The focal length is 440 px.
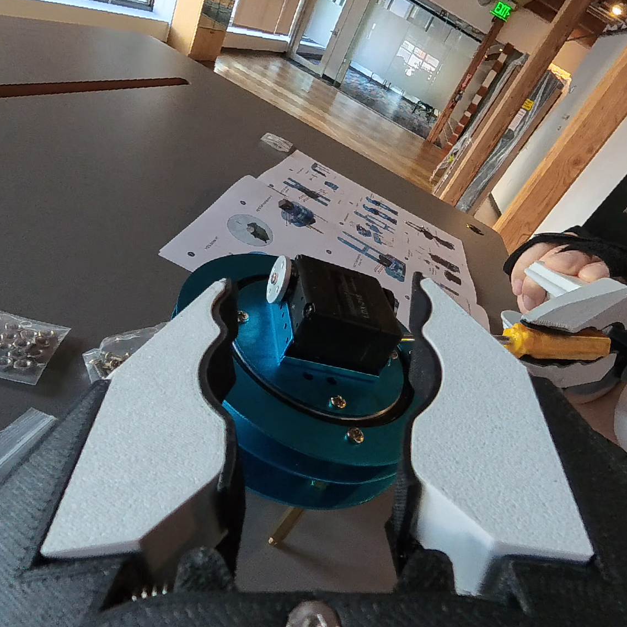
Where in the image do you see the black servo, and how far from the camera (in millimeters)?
(347, 306), 169 millimeters

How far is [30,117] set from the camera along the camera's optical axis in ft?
1.272

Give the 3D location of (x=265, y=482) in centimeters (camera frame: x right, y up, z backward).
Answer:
(-1.6, -5.8, -15.2)

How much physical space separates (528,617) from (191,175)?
449 millimetres

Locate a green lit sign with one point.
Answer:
(503, 10)

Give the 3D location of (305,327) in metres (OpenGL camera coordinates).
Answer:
(-0.003, -0.005, -0.160)

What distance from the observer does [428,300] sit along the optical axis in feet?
0.382

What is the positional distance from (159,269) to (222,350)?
0.717ft

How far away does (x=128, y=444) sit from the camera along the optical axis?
0.256 feet

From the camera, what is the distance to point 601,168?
4.874 m

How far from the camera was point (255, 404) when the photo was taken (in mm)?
149

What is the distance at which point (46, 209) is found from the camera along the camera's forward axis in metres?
0.301

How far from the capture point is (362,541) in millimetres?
210

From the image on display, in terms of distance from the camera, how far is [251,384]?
0.153 m
